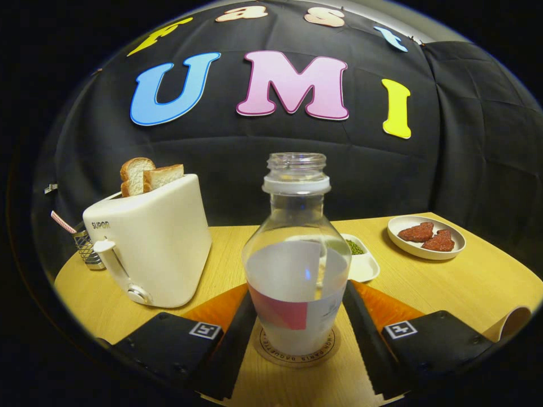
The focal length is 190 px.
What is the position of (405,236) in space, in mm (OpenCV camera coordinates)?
(289, 81, 320)

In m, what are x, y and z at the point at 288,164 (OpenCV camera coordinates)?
(0.007, -0.020, 0.079)

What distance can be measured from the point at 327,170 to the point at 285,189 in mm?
502

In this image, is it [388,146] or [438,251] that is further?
[388,146]

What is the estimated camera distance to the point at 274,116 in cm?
47.5

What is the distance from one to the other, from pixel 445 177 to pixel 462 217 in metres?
0.25

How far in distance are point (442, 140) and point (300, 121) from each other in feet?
2.48

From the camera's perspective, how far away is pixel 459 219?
1.789 ft

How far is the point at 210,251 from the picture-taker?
336mm

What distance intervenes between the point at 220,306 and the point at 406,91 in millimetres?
940

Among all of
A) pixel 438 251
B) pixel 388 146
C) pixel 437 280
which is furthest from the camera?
pixel 388 146

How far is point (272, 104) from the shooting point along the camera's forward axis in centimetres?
46.1

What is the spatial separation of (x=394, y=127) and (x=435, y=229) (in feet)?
1.50

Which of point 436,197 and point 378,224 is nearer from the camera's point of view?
point 378,224

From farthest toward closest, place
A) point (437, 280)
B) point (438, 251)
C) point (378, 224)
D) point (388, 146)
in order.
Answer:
point (388, 146)
point (378, 224)
point (438, 251)
point (437, 280)

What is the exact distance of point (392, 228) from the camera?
1.174ft

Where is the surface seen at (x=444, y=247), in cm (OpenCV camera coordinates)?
(34.1, 10.2, 24.0)

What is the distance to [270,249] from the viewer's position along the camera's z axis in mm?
84

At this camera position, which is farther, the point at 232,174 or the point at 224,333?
the point at 232,174

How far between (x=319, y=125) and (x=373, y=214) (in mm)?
420

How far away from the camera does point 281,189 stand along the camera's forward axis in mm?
80

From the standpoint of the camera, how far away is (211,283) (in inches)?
9.63

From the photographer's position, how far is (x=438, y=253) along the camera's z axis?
8.68 inches
